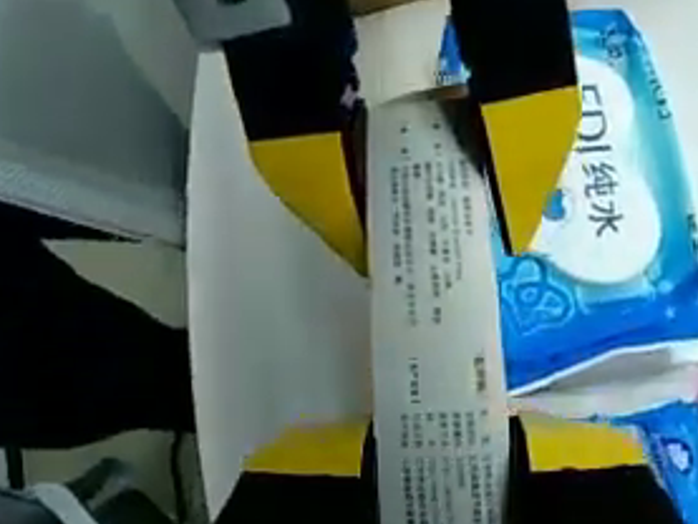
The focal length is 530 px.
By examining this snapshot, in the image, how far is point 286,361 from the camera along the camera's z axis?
27.0 cm

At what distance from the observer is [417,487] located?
0.329 ft

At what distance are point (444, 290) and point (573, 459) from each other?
45 millimetres

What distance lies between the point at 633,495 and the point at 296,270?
227 mm

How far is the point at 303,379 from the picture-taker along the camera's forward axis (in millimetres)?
264

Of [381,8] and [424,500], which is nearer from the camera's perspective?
[424,500]

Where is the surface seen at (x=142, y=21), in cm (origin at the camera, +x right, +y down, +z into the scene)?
(-17.1, -18.1, 36.7)

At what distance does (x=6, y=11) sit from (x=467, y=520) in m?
0.37

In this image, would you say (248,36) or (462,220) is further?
(462,220)

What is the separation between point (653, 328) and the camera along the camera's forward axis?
18.4cm

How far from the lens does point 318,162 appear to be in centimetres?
10.8

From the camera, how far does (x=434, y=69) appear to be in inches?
11.54

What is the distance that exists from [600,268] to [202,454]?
22.1 cm

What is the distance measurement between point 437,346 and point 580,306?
118mm

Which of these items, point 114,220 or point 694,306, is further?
point 114,220

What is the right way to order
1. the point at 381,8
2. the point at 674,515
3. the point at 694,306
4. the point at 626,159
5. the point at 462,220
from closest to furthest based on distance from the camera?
the point at 674,515 → the point at 462,220 → the point at 694,306 → the point at 626,159 → the point at 381,8

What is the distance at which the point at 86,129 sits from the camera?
294mm

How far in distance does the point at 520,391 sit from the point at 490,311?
106 millimetres

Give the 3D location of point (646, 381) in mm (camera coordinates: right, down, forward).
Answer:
(111, 50, 178)

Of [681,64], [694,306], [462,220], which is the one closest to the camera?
[462,220]

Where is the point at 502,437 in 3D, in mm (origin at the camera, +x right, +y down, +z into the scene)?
(29, 36, 99)

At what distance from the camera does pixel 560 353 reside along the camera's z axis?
196mm

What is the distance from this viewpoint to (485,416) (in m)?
0.10
